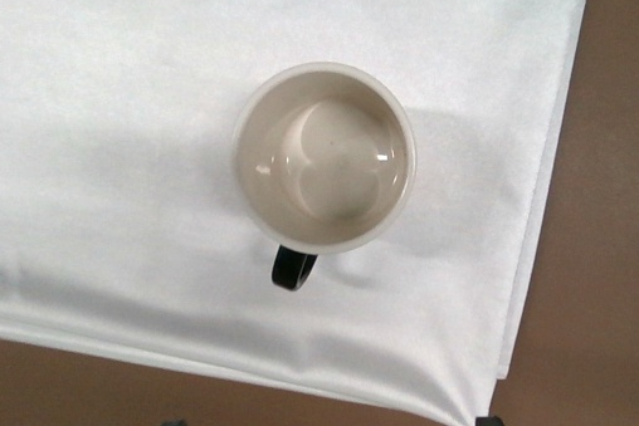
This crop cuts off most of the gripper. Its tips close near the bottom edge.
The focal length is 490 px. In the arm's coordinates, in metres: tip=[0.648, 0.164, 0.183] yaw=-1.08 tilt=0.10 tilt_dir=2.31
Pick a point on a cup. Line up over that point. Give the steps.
Cup: at (325, 146)
Spot straight below the gripper: (372, 299)
Offset right in the picture ≈ -0.031 m
Offset up in the picture ≈ 0.104 m
Picture right, in the arm's axes = (cos(yaw), sin(yaw)) = (cos(-1.08), sin(-1.08)) = (0.471, -0.882)
Picture up, in the arm's axes = (-sin(yaw), cos(yaw)) = (0.882, 0.471)
Move = offset right × picture right + offset up × picture up = -0.031 × (0.471, -0.882) + 0.104 × (0.882, 0.471) = (0.077, 0.076) m
New position = tip + move = (0.648, 0.164) + (0.077, 0.076) = (0.725, 0.240) m
Length of the move = √(0.077² + 0.076²) = 0.108 m
Lined up to begin with (within 0.02 m)? 0.108 ≥ 0.02, so no
